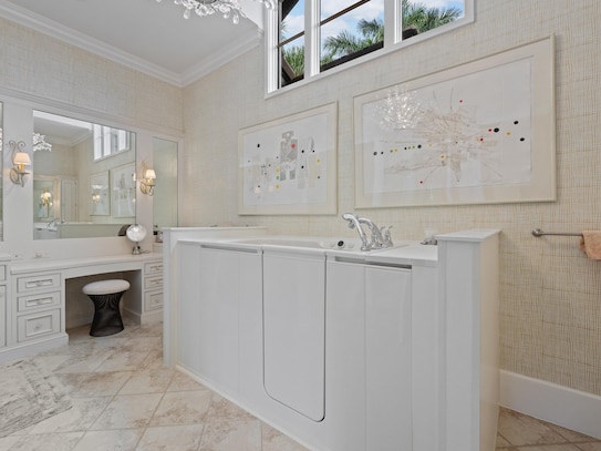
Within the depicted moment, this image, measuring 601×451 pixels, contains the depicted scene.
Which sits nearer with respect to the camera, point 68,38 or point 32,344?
point 32,344

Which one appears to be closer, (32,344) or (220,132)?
(32,344)

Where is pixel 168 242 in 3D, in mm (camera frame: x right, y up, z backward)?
(-994, -125, -2288)

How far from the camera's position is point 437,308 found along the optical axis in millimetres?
1150

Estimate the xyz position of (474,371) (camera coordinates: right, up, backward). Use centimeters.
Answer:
(57, -48, -107)

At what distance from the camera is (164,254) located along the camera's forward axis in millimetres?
2325

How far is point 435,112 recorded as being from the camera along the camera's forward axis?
7.03ft

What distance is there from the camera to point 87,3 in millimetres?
2689

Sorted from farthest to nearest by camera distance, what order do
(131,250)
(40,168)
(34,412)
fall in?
(131,250) → (40,168) → (34,412)

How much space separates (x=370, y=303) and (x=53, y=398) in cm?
204

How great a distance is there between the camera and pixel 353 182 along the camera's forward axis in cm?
251

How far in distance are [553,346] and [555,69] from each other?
1536mm

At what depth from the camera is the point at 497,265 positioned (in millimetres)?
1810

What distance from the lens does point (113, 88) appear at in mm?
3382

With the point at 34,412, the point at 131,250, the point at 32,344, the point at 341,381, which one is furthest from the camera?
the point at 131,250

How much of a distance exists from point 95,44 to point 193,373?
3.43 m

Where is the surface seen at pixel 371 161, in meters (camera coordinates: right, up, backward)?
(0.53, 0.48, -2.40)

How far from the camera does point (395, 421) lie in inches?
49.8

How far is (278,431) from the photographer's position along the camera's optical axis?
5.35ft

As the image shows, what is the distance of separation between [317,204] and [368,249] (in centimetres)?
114

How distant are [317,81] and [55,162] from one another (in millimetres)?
2672

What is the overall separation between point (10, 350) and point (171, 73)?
3361mm

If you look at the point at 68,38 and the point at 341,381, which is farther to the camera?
the point at 68,38
